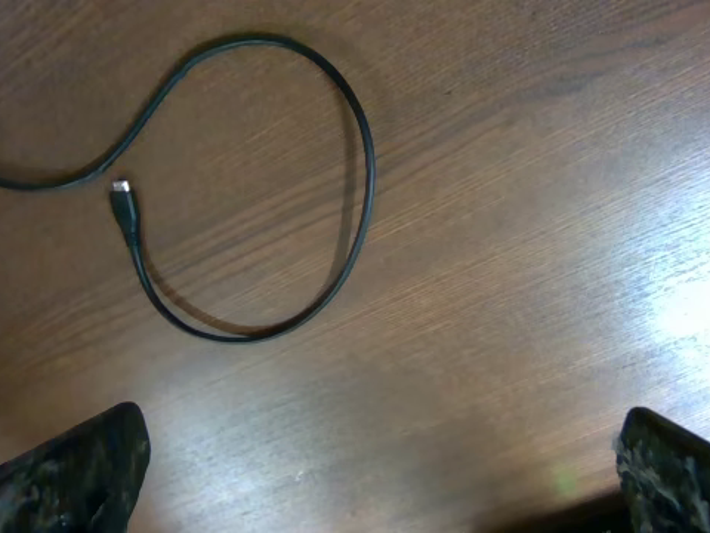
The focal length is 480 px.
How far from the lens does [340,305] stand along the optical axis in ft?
1.129

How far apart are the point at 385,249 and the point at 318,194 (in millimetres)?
57

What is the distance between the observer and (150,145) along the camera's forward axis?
32.0 cm

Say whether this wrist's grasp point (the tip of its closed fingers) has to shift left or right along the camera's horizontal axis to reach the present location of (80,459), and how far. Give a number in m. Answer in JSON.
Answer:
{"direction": "left", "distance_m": 0.048}

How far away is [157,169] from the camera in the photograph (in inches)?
12.79

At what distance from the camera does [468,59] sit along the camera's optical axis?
0.278 m

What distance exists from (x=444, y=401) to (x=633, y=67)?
25.6 centimetres

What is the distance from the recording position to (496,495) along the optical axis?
1.278ft

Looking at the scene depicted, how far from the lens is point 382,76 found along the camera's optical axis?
0.287m

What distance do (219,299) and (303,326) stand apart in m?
0.064

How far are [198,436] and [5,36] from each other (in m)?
0.311

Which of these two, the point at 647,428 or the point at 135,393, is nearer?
the point at 647,428

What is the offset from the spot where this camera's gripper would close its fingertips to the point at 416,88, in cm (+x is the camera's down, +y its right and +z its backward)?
(-14.2, 3.2, -19.2)

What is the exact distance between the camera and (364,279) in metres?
0.335

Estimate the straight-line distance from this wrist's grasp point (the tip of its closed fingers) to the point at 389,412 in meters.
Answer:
0.289

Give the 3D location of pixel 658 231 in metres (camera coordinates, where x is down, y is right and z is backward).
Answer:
(-0.023, 0.197, -0.299)

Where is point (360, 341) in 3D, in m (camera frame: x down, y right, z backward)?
(0.055, 0.004, -0.353)

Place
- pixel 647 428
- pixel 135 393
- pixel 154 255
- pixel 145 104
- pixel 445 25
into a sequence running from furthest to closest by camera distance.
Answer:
pixel 135 393, pixel 154 255, pixel 145 104, pixel 445 25, pixel 647 428

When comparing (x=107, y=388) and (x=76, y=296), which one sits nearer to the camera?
(x=76, y=296)

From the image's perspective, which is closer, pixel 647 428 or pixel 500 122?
pixel 647 428

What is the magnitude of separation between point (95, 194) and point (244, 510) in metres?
0.290

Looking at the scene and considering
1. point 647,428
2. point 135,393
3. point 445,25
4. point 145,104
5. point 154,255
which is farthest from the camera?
point 135,393

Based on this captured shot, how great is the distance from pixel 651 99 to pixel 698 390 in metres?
0.213

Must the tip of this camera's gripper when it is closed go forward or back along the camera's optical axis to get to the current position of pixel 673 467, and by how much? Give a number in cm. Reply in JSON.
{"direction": "back", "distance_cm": 1.9}

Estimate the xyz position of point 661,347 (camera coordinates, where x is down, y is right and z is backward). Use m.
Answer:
(0.057, 0.218, -0.326)

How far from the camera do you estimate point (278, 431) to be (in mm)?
391

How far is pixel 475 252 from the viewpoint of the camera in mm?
318
